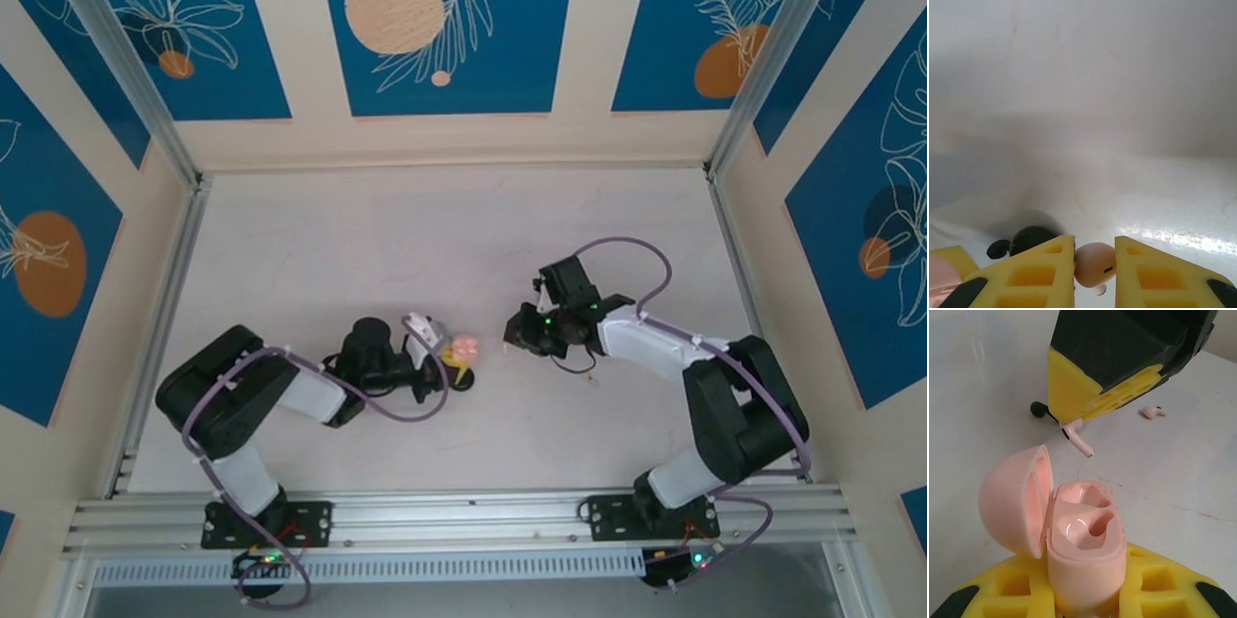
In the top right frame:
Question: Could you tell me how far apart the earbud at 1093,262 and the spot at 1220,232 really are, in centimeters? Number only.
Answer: 6.7

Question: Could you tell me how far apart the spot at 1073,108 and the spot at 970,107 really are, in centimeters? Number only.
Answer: 10.8

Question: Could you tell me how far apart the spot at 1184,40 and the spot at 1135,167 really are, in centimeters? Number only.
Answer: 6.5

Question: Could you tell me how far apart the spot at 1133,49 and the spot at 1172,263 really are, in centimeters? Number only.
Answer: 9.8

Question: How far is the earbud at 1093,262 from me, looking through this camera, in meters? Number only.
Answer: 0.088

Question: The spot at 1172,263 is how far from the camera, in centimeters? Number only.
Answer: 7.0

